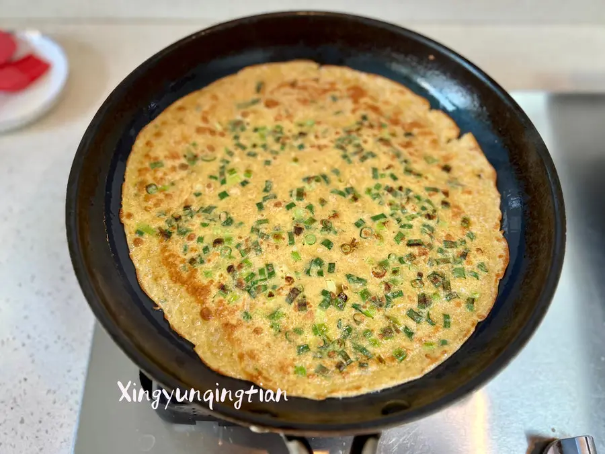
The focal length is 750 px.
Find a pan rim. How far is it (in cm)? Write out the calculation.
Location: (271, 420)
Endpoints: (66, 218), (556, 279)
Apparent size = sqrt((556 - 66)^2 + (279 - 218)^2) = 494 px
Actual size ≈ 26.8 cm
Depth = focal length * actual size / apparent size = 750 * 26.8 / 494 = 40.7 cm
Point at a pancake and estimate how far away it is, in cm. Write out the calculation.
Location: (314, 227)
Endpoints: (126, 176), (499, 278)
Apparent size = sqrt((499 - 126)^2 + (278 - 176)^2) = 387 px
Actual size ≈ 23.9 cm
Depth = focal length * actual size / apparent size = 750 * 23.9 / 387 = 46.3 cm
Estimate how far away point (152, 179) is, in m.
0.48
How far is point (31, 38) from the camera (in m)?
0.60
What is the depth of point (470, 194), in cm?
48.4
